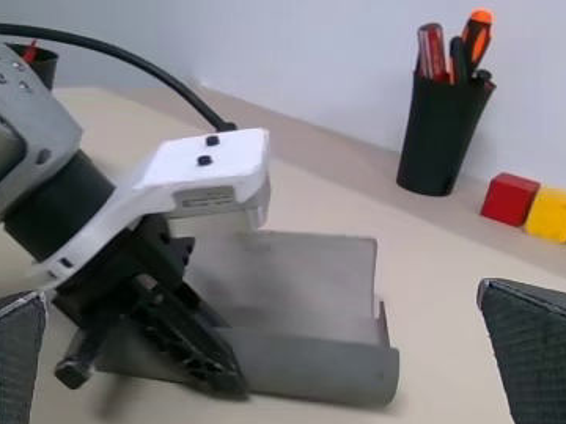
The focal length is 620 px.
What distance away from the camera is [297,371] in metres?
0.296

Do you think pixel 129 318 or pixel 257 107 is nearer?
pixel 129 318

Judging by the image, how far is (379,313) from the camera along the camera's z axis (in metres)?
0.412

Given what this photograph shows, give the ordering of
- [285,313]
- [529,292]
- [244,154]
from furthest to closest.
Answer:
1. [285,313]
2. [244,154]
3. [529,292]

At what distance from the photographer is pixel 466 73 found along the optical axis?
65.7 centimetres

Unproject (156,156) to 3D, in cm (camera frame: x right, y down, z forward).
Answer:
(-5.2, -2.3, 25.4)

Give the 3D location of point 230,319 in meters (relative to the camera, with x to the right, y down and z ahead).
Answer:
(-0.029, 0.060, 0.347)

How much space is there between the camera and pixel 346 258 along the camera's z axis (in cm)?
38.1

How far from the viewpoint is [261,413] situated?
296 mm

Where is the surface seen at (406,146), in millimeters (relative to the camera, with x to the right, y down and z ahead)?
(128, -67, 686)

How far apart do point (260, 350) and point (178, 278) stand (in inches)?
2.15

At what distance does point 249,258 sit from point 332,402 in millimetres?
106

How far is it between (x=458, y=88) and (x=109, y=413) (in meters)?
0.486

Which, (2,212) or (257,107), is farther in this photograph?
(257,107)

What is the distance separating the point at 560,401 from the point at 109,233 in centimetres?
19.2

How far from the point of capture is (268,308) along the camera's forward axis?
14.27 inches

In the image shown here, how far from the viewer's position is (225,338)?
297mm

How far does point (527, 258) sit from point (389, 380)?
309 mm

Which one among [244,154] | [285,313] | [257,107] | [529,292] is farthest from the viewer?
[257,107]

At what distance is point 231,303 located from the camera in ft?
1.194

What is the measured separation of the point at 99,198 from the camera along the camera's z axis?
26.6cm

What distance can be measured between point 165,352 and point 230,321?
0.062 m
